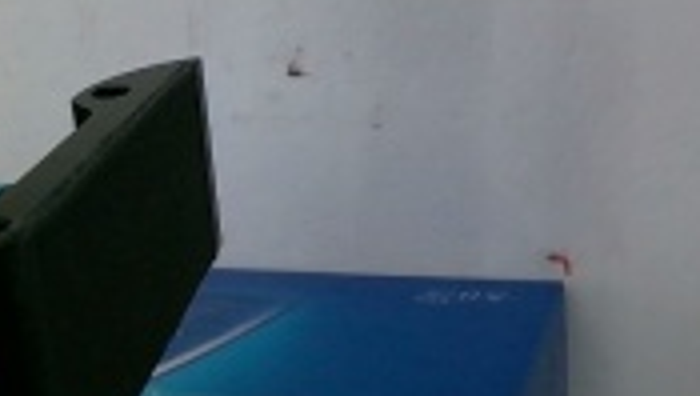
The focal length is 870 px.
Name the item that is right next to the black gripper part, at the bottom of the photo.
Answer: A blue box
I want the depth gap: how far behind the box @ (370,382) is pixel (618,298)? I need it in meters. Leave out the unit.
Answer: 0.090
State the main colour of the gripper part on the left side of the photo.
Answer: The gripper part is black.
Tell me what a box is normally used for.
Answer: Holding or packaging things
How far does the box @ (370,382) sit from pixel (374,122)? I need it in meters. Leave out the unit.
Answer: 0.140
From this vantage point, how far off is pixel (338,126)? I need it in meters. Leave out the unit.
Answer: 0.369
